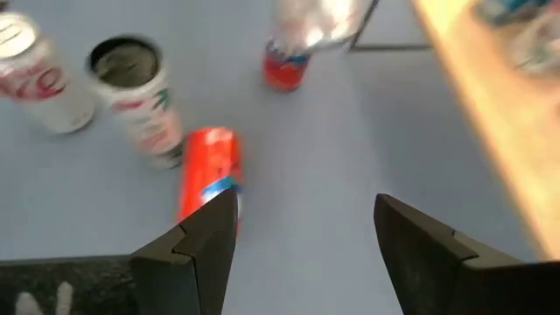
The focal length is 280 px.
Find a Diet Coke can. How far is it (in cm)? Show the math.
Location: (51, 96)
Edge pixels: (8, 96), (59, 57)
Span in pixels = sqrt((59 - 8)^2 + (96 - 57)^2) = 64 px
Actual span: about 6.0 cm
Distance = focal length * actual span / span in pixels = 280 * 6.0 / 64 = 26.2 cm
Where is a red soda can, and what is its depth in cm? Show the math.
Location: (284, 66)
Edge pixels: (264, 60), (303, 75)
Span in pixels = sqrt((303 - 264)^2 + (75 - 60)^2) = 42 px
Actual span: about 5.7 cm
Distance = focal length * actual span / span in pixels = 280 * 5.7 / 42 = 38.0 cm
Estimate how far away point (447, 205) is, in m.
0.385
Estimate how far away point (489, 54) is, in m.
0.306
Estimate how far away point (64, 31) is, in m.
0.408
